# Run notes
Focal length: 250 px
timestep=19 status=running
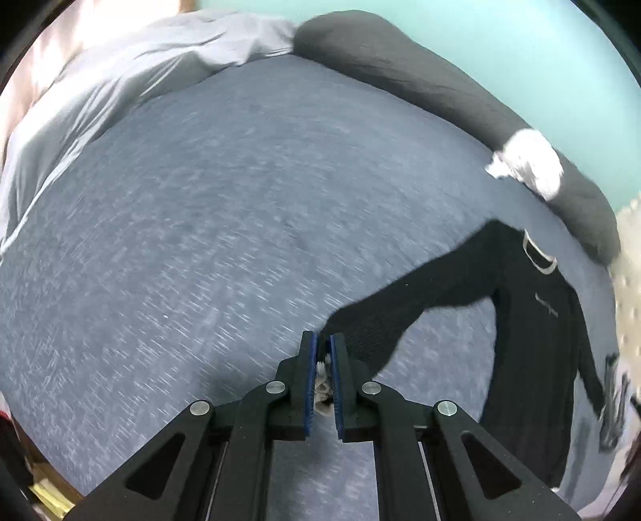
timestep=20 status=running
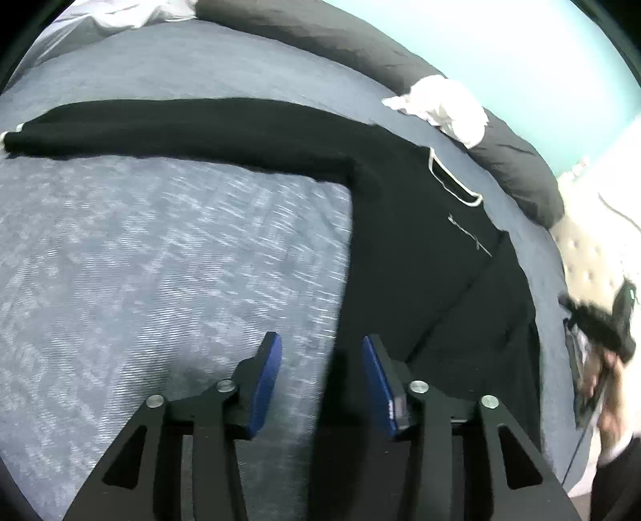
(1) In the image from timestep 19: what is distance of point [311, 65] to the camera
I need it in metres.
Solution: 0.600 m
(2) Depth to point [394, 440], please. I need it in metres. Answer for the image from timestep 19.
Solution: 0.054 m
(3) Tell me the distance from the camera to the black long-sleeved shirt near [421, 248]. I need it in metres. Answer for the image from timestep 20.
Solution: 0.242 m
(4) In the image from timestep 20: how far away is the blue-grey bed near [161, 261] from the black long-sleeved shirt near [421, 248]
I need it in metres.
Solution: 0.233 m
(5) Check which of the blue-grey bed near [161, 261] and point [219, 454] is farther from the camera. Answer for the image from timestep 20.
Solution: the blue-grey bed near [161, 261]
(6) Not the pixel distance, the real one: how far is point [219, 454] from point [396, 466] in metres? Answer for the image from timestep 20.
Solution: 0.140 m
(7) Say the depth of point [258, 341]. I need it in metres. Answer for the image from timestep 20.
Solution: 0.135 m
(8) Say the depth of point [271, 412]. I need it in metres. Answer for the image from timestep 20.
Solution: 0.120 m
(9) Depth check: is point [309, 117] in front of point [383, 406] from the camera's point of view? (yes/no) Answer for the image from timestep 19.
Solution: no
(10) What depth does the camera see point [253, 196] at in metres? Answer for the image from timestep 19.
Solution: 0.297 m
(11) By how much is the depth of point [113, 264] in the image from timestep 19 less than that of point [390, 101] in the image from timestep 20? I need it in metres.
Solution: 0.320 m
